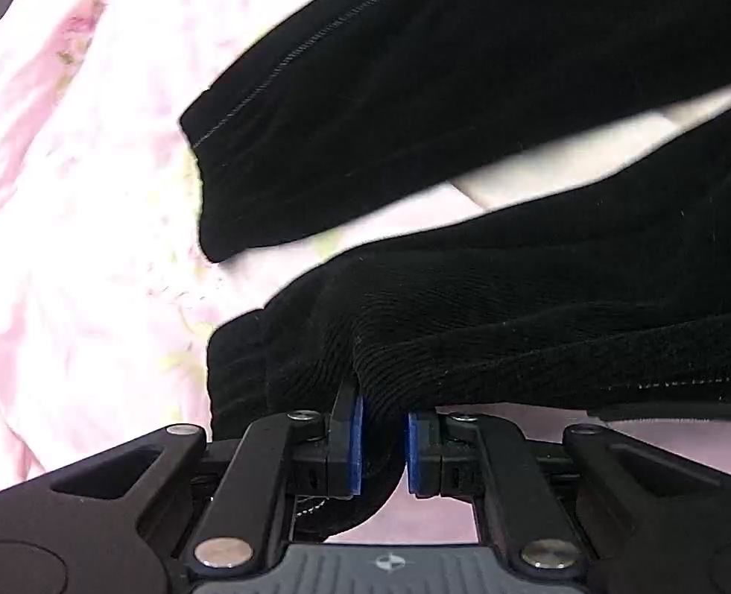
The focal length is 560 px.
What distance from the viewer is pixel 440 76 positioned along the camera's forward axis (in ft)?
0.972

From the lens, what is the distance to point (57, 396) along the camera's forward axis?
0.377 metres

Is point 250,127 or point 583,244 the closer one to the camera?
point 583,244

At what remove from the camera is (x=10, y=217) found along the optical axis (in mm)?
481

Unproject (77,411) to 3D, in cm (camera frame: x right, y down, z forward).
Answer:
(-20.9, 8.6, 35.8)

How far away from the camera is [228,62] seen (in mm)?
410

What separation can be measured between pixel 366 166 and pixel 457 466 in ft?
0.776

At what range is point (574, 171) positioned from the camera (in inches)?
10.42

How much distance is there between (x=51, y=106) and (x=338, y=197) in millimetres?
477

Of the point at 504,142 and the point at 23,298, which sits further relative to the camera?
the point at 23,298

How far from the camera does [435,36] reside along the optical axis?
30.2cm

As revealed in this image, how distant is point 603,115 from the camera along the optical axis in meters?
0.252

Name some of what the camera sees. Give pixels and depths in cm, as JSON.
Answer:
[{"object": "black fleece pants", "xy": [610, 75], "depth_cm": 24.5}, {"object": "pink floral bedsheet", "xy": [89, 75], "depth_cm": 50.2}]

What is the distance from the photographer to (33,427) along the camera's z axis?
1.287 feet

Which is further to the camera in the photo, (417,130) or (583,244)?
(417,130)

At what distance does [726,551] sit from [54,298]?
0.455 metres

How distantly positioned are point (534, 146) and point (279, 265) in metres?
0.162

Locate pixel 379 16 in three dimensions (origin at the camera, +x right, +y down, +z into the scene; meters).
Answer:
(0.008, -0.187, 0.337)
